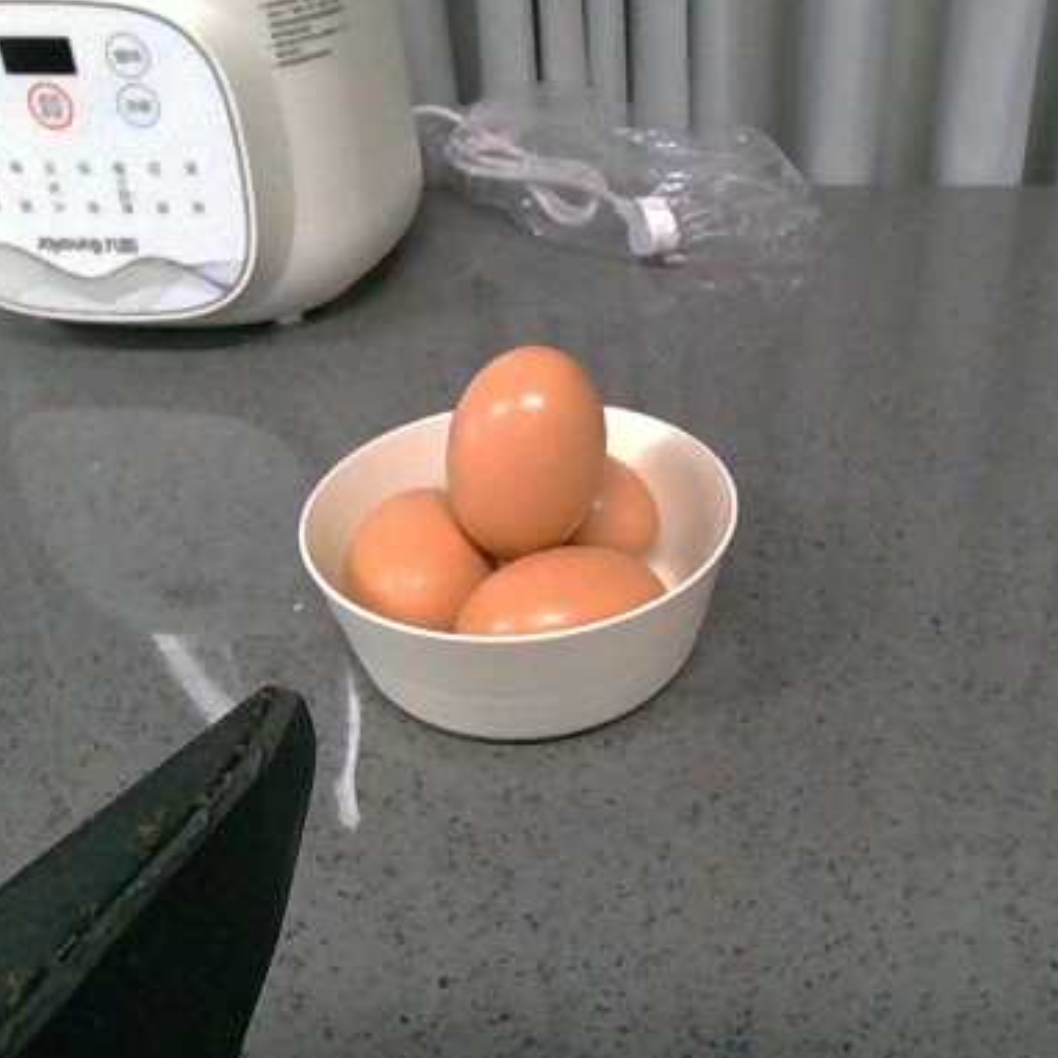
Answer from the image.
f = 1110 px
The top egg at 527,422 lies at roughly 280 millimetres from the camera.
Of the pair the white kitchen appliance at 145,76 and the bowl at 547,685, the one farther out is the white kitchen appliance.
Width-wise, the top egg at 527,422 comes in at 41 millimetres.
